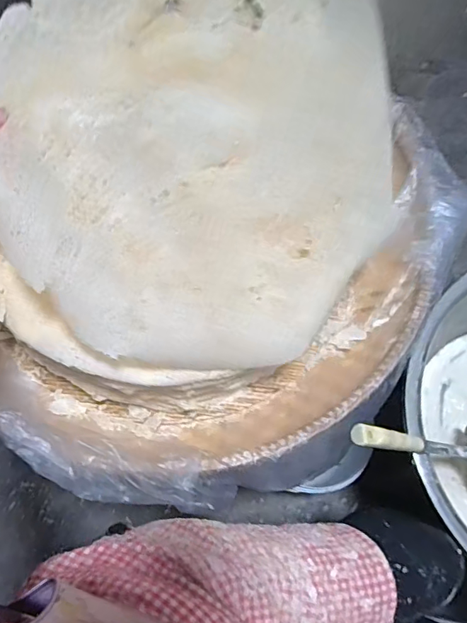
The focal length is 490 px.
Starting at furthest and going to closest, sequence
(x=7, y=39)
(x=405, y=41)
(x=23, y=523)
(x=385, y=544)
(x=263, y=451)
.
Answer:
(x=405, y=41), (x=23, y=523), (x=263, y=451), (x=385, y=544), (x=7, y=39)

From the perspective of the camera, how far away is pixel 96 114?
491 mm

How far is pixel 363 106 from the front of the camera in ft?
2.06

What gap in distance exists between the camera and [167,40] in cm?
53.6

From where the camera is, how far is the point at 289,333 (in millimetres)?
579

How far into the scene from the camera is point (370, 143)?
0.64 metres

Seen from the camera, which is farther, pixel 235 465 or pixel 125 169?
pixel 235 465

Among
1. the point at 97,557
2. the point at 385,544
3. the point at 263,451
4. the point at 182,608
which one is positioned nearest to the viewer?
the point at 182,608

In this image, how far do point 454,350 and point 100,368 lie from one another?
2.210 ft

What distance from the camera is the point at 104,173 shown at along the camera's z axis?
499 mm

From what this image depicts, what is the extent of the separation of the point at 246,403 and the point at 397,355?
8.64 inches

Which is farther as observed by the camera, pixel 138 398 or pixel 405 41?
pixel 405 41

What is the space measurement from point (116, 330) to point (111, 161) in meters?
0.17

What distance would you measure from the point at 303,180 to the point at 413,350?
0.31 m

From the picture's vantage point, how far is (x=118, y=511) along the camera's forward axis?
95.6cm

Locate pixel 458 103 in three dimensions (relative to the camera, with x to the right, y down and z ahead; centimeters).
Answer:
(58.9, -54.3, 150.8)

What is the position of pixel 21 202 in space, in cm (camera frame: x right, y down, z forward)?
(-20.2, -9.9, 45.0)

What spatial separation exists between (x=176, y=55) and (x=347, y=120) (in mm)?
208

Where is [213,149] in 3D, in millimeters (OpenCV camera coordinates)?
(-26, -164, 536)

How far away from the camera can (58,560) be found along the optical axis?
1.447 ft

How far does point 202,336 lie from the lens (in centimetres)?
53.0

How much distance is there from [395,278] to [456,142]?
0.82m

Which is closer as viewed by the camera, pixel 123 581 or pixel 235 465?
pixel 123 581
